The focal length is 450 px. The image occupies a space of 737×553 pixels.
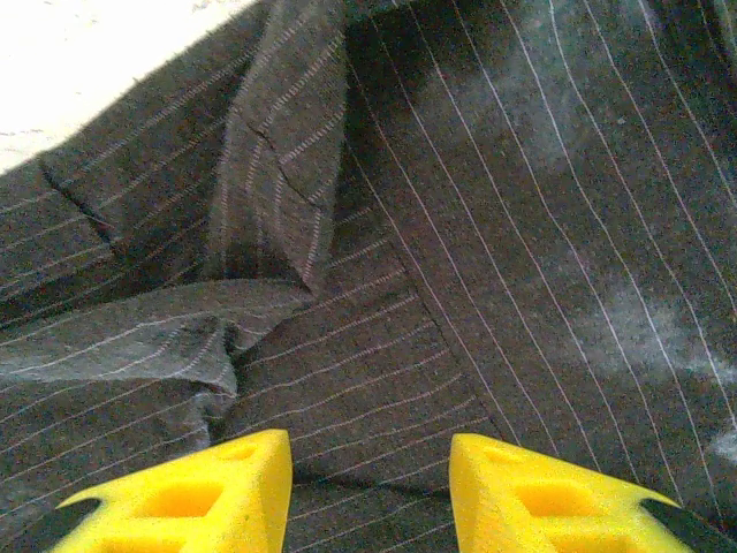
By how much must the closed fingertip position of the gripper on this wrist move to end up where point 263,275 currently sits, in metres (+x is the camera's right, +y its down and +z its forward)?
(-0.034, -0.037, 0.051)

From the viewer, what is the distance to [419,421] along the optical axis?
176 mm

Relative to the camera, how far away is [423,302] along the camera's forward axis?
163mm

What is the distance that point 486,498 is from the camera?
0.067 metres

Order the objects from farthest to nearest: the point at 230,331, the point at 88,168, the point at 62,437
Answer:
1. the point at 62,437
2. the point at 230,331
3. the point at 88,168

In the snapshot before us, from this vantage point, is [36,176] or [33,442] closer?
[36,176]

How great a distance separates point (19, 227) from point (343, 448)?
0.136 meters

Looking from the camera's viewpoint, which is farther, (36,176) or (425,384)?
(425,384)

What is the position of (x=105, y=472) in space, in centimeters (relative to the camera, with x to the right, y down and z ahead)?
(-10.5, 7.7, 17.9)

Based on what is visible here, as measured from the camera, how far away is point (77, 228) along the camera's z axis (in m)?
0.141

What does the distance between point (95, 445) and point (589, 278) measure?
0.199 metres

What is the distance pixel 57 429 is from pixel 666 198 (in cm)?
24.0

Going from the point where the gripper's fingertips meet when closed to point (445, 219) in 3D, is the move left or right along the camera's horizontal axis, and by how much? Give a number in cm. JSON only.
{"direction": "right", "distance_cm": 2.5}

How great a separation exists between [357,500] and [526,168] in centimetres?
13.9

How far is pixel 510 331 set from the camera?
0.164 meters

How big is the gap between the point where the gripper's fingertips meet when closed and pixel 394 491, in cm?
9.8

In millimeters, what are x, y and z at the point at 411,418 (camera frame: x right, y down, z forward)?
(17, 54, 176)

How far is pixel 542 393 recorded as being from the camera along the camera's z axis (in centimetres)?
16.9

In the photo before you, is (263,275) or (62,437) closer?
(263,275)

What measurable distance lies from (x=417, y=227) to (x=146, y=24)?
0.110 m

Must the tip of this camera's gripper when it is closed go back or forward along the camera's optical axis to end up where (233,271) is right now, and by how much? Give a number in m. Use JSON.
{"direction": "forward", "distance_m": 0.051}

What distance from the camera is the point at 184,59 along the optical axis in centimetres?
11.7

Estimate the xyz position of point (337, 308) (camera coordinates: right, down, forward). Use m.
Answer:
(-0.011, 0.010, 0.165)

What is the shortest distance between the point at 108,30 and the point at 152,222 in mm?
67

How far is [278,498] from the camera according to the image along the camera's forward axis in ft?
0.269

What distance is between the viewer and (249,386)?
177 mm

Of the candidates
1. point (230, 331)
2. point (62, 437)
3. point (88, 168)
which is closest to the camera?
point (88, 168)
